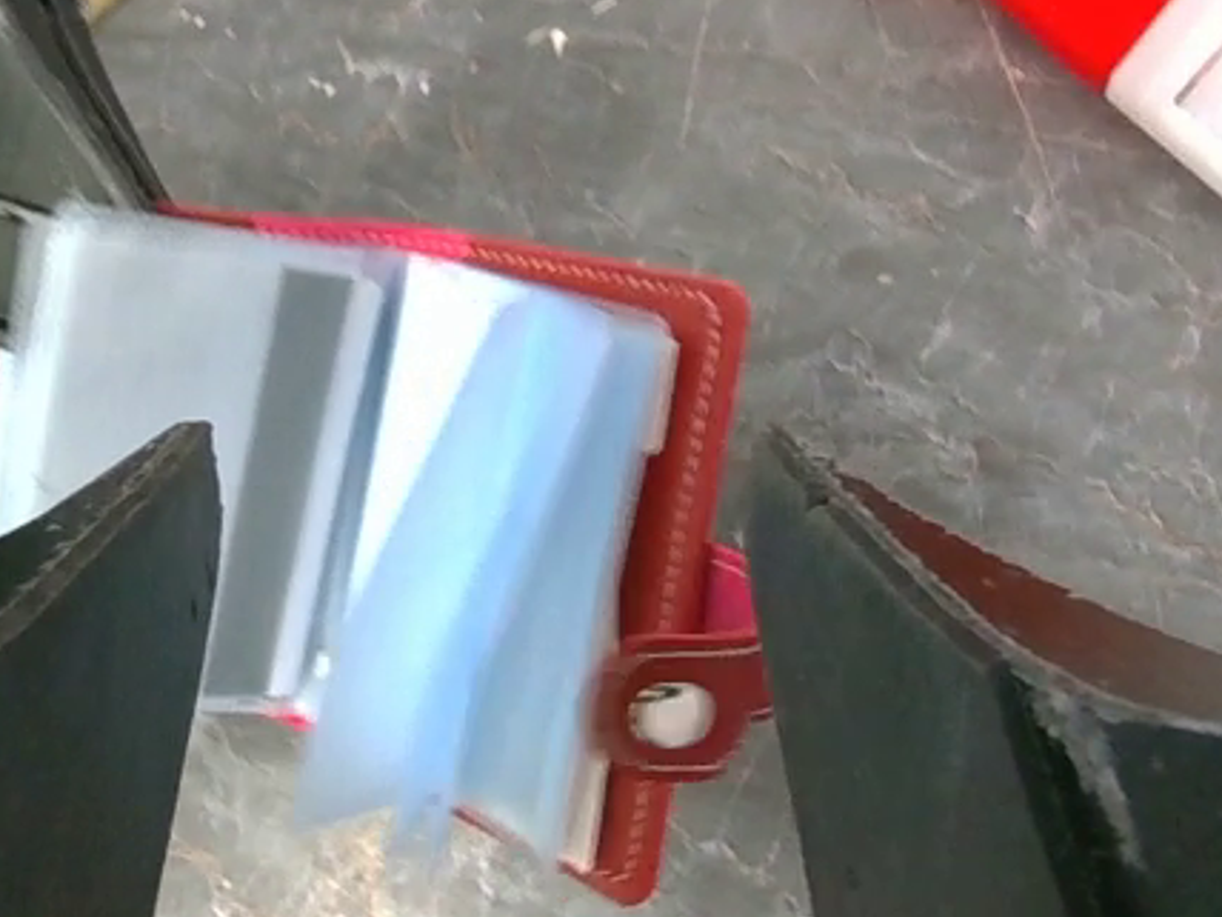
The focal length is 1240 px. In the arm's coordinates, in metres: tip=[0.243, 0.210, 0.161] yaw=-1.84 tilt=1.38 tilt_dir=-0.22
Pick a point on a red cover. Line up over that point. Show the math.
Red cover: pixel (689, 581)
Where the gripper would land: (553, 549)
Gap right in the picture ≈ 0.018 m
Gap up in the picture ≈ -0.002 m
Picture right, in the arm's axes = (cos(yaw), sin(yaw)) = (cos(-1.84), sin(-1.84)) = (-0.266, -0.964)
Picture up, in the arm's axes = (-sin(yaw), cos(yaw)) = (0.964, -0.266)
Move = gap right × picture right + gap up × picture up = 0.018 × (-0.266, -0.964) + (-0.002) × (0.964, -0.266) = (-0.007, -0.017) m
New position = tip + move = (0.243, 0.210) + (-0.007, -0.017) = (0.236, 0.193) m
Length of the move = √((-0.007)² + (-0.017)²) = 0.018 m
Already lined up (within 0.02 m)? 0.018 < 0.02, so yes
